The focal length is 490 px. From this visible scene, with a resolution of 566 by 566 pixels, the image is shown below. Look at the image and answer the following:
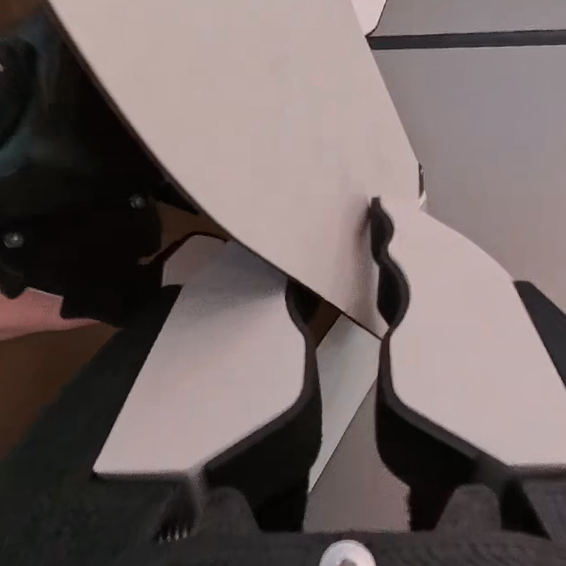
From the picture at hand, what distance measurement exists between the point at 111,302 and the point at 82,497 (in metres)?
0.133

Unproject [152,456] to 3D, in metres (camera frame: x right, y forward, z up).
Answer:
(-0.016, 0.072, -0.022)

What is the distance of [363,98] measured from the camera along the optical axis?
0.482 feet

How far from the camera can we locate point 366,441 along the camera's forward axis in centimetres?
27.8

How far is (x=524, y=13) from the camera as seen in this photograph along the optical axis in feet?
1.374

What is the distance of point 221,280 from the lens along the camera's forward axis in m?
0.100

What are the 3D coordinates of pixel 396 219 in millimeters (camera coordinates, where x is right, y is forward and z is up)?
(27, 110, 15)

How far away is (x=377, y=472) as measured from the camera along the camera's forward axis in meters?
0.268

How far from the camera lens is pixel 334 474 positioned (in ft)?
0.903

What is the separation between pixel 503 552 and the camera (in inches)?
2.04

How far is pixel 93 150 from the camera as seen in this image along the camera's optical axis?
0.354 ft

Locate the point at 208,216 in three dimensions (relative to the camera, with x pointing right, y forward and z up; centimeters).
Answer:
(-1.1, 7.9, 1.1)

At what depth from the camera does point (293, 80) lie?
0.108m
